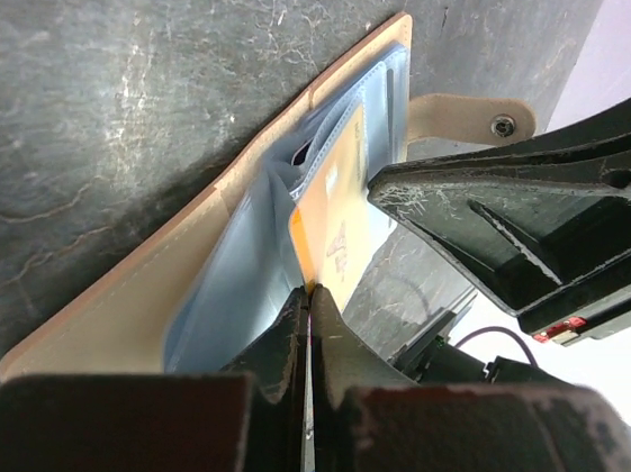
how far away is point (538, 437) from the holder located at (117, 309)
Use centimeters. 9.1 cm.
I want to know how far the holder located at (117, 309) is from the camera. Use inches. 3.9 in.
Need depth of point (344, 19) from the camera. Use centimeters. 13.2 cm.
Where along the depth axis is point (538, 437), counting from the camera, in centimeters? 3.1 cm.
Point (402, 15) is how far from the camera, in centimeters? 15.5 cm.
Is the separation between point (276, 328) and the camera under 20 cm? Yes.
